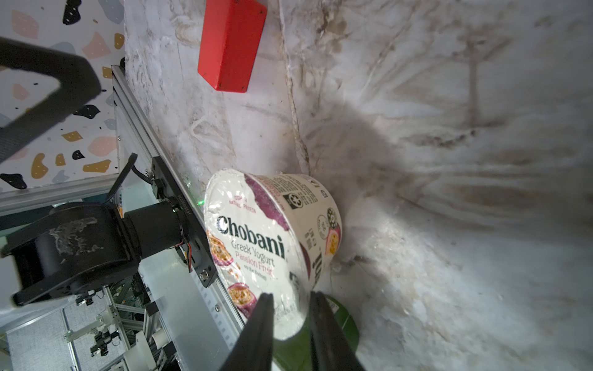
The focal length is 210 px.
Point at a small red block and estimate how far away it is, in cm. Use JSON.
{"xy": [233, 18], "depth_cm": 13.2}
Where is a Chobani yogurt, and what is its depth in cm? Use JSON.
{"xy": [272, 220], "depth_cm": 9.4}
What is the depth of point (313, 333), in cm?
7.4
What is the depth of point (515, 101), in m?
0.081
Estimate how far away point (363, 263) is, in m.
0.140
